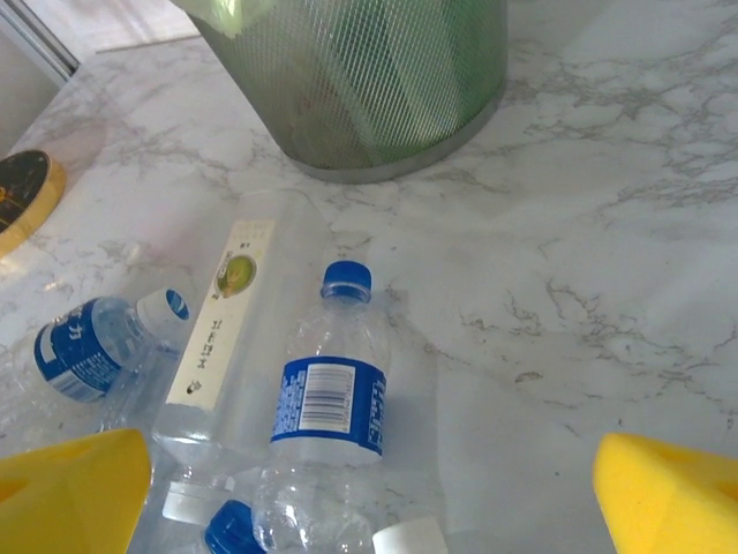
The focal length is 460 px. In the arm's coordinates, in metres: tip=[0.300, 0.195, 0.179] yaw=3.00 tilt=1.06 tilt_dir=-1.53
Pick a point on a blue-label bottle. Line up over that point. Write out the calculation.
Blue-label bottle: pixel (329, 404)
Where the gripper would land: (475, 533)
Offset right in the image ≈ -0.055 m
Offset up in the image ≈ 0.051 m
Image right, in the arm's axes = (cos(yaw), sin(yaw)) = (cos(3.00), sin(3.00)) = (-0.990, 0.141)
Image up, in the arm's axes = (-sin(yaw), cos(yaw)) = (-0.141, -0.990)
Move = offset right * image right + offset up * image up = -0.055 * (-0.990, 0.141) + 0.051 * (-0.141, -0.990) = (0.047, -0.058) m
New position = tip + move = (0.300, 0.195) + (0.047, -0.058) = (0.347, 0.137) m
Distance to move = sqrt(0.047^2 + (-0.058)^2) = 0.075 m
Lined up before the move (within 0.02 m)? 0.075 >= 0.02, so no
